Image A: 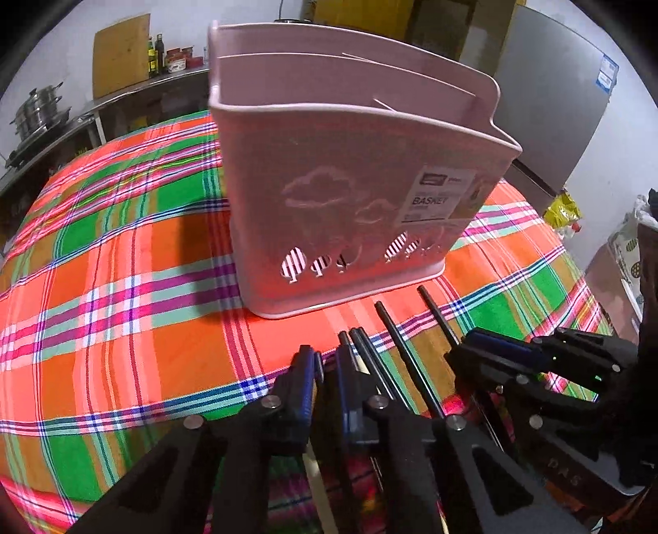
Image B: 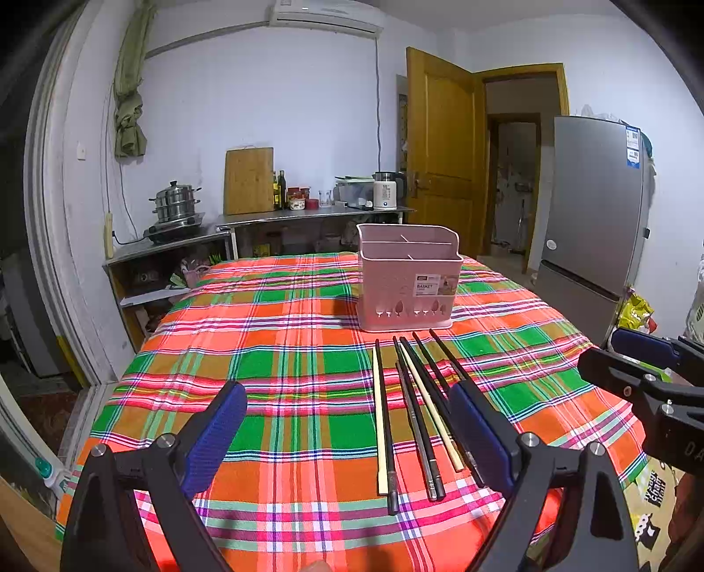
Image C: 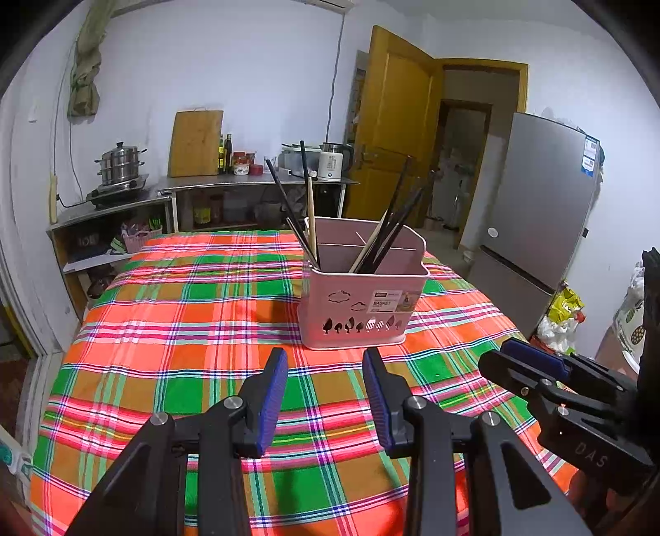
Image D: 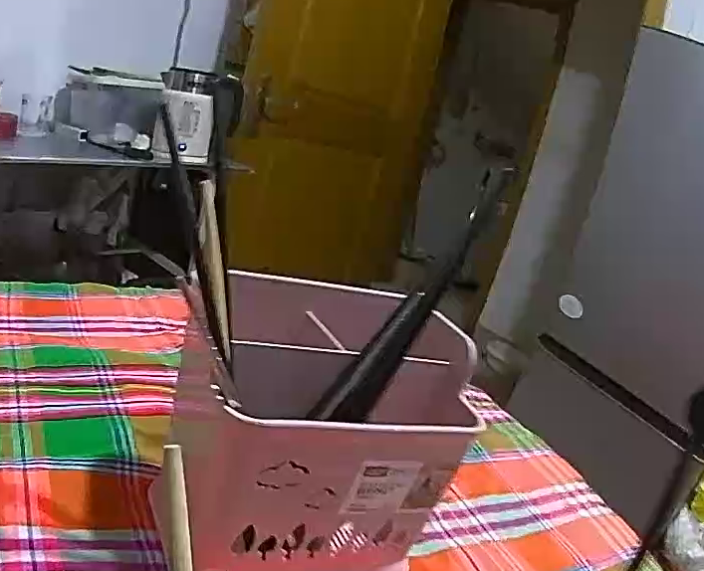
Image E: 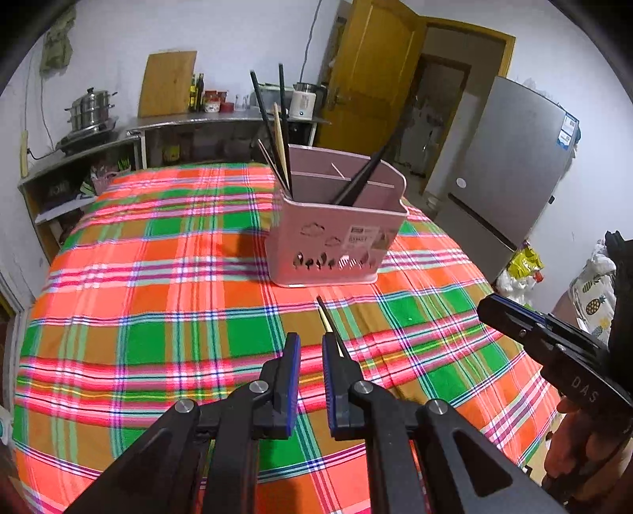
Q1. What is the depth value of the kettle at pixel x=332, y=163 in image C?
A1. 1.372 m.

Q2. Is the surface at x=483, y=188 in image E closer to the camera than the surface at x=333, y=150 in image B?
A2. Yes.

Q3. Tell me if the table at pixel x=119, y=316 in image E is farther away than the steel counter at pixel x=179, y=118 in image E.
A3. No.

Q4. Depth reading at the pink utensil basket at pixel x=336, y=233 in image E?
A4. 0.253 m.

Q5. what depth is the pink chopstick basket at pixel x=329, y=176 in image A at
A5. 0.077 m.

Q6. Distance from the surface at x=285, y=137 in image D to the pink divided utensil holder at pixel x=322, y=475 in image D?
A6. 1.634 m.

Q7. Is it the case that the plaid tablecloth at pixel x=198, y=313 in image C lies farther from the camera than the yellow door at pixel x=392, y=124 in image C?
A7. No.

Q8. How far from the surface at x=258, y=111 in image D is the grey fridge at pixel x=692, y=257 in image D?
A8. 1.180 m.

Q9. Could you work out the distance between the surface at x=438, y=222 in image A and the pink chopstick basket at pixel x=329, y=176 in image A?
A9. 0.075 m.

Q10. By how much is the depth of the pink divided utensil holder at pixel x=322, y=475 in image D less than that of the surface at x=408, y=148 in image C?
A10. 1.434 m.

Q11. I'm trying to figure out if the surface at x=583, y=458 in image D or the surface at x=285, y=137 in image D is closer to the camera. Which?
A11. The surface at x=583, y=458 in image D.

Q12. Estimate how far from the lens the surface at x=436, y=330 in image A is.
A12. 0.146 m.

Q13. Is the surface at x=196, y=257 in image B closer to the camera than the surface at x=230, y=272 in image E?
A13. No.

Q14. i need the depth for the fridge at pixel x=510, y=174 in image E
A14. 0.787 m.

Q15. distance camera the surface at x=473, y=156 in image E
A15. 0.918 m.

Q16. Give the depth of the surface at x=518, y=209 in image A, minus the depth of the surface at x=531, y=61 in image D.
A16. -3.191 m.

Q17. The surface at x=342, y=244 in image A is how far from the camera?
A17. 0.113 m.

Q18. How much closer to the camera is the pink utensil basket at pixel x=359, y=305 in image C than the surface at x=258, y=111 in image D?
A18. 1.407 m.

